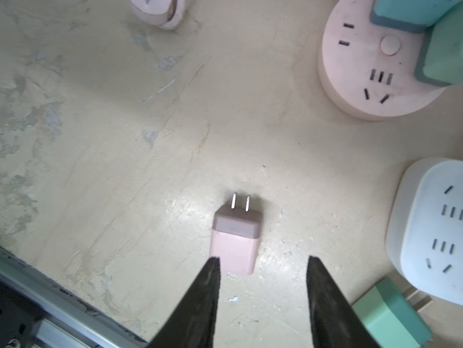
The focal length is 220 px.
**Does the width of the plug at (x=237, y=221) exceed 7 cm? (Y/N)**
N

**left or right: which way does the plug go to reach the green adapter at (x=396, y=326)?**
right

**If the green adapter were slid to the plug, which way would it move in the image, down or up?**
up

